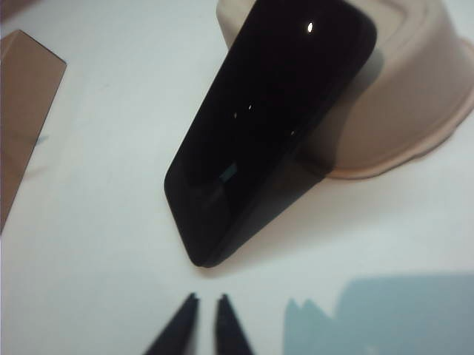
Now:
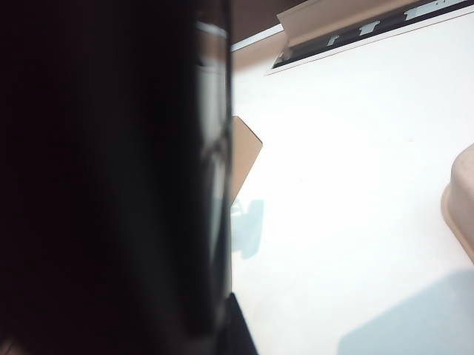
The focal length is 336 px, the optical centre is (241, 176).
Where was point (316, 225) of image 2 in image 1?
[124, 122]
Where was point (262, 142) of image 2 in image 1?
[65, 61]
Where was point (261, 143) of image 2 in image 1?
[62, 62]
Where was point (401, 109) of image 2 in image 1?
out of view
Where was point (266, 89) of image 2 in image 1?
[66, 10]
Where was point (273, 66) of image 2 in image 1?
out of view
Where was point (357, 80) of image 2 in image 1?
out of view
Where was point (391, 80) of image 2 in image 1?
out of view
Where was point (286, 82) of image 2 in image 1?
out of view
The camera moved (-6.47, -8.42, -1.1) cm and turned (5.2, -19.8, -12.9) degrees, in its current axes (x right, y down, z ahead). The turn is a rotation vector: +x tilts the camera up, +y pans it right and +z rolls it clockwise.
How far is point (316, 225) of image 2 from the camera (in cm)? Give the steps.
Same point in image 1: (124, 122)
Lens distortion: small
With the camera's turn undone = (124, 122) rotated by (-5.2, 19.8, 12.9) degrees = (255, 144)
Shift in y = 144 - 225 = -81 px
Pixels from centre = 144 - 176 = -32 px
Depth = (focal length * move down - pixels from centre * move ahead) / shift = (336 * (-8.42) - (-32) * (-1.1)) / (-81) = (-2829.12 - 35.2) / (-81) = -2864.32 / (-81) = 35.4 cm
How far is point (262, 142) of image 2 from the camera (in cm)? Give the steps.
Same point in image 1: (65, 61)
Lens distortion: small
With the camera's turn undone = (65, 61) rotated by (-5.2, 19.8, 12.9) degrees = (219, 84)
Shift in y = 84 - 142 = -58 px
Pixels from centre = 84 - 176 = -92 px
Depth = (focal length * move down - pixels from centre * move ahead) / shift = (336 * (-8.42) - (-92) * (-1.1)) / (-58) = (-2829.12 - 101.2) / (-58) = -2930.32 / (-58) = 50.5 cm
